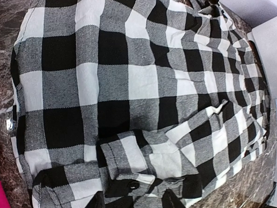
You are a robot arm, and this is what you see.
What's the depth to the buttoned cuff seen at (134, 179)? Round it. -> Close to 15 cm.
